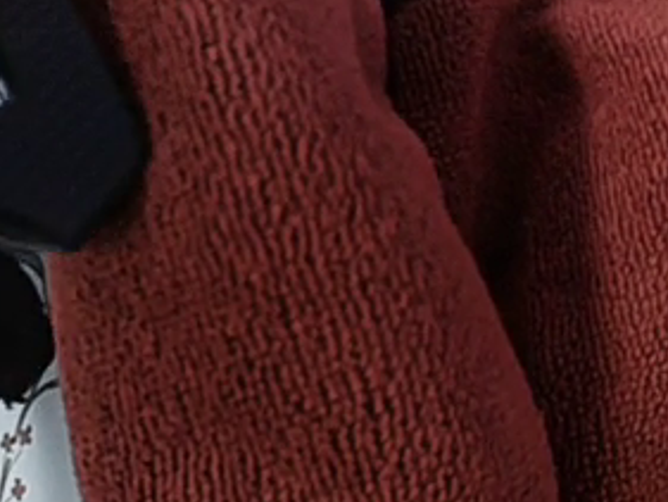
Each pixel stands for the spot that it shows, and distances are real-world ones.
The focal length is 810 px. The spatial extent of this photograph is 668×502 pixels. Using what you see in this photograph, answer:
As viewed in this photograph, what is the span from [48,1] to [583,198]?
0.240ft

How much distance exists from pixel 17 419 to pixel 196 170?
4.01 inches

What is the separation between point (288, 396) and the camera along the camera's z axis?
71mm

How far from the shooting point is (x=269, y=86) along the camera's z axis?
7.8 centimetres

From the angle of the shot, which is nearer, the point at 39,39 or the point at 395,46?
the point at 39,39

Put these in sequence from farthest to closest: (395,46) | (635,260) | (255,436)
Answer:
(395,46) → (635,260) → (255,436)

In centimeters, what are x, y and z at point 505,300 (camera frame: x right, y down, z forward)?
(2.4, 0.7, 11.2)

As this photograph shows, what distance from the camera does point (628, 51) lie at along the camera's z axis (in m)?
0.111

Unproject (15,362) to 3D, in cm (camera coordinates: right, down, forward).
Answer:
(-5.6, 1.9, 13.4)

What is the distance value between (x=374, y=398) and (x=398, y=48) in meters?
0.077

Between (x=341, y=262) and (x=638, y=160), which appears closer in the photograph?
(x=341, y=262)

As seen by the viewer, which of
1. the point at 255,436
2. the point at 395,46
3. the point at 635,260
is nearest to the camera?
the point at 255,436

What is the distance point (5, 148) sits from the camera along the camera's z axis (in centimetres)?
7.1

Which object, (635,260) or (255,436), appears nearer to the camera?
(255,436)

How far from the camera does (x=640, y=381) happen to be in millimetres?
99

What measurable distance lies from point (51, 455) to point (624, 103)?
0.397 ft

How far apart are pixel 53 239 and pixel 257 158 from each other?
2.1 cm

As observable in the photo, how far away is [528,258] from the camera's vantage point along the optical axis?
0.367 feet

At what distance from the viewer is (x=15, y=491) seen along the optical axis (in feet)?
0.492

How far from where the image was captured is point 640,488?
0.313 ft

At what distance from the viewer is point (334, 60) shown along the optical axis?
83 mm

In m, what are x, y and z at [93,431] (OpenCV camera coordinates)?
(-0.024, 0.018, 0.076)

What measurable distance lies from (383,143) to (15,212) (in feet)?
0.120
